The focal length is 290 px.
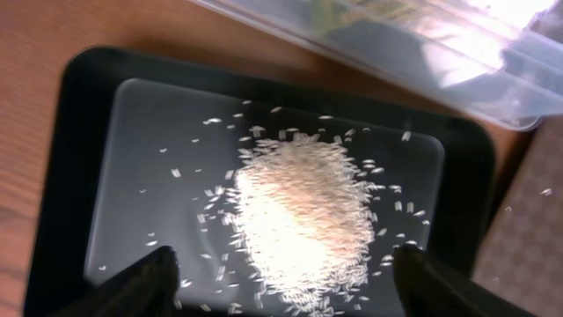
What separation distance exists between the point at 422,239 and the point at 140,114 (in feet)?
0.758

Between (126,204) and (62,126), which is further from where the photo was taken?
(126,204)

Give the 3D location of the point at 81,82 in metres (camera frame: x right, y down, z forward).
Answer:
(-0.126, -0.048, 0.176)

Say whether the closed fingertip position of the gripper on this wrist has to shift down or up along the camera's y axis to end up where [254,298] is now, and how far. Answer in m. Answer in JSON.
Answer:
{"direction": "down", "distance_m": 0.071}

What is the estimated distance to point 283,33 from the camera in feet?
0.681

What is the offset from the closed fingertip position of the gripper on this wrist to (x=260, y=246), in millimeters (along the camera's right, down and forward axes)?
(-16, 31, 117)

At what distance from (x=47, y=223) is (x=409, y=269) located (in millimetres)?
202

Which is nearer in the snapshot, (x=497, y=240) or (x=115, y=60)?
(x=115, y=60)

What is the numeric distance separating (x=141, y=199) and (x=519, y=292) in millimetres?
299

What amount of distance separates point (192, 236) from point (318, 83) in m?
0.147

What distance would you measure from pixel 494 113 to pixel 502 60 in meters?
0.039

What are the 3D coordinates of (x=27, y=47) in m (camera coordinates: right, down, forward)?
(-0.185, -0.080, 0.204)

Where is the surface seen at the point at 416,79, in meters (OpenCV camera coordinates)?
(0.097, -0.057, 0.206)

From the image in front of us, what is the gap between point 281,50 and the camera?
0.690 feet

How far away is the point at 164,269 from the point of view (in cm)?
8.9

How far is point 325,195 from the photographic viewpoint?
0.213 meters

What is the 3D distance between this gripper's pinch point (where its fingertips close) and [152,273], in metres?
0.039

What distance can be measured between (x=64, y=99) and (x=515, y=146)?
31.5 centimetres

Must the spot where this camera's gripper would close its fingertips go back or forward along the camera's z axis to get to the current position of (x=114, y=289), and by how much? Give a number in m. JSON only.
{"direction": "back", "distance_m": 0.029}

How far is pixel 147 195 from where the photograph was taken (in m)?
0.208

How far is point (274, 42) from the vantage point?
21.0 centimetres

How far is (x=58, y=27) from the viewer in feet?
0.672

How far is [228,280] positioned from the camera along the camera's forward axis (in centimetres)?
21.3

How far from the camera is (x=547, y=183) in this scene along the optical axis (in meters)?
0.220
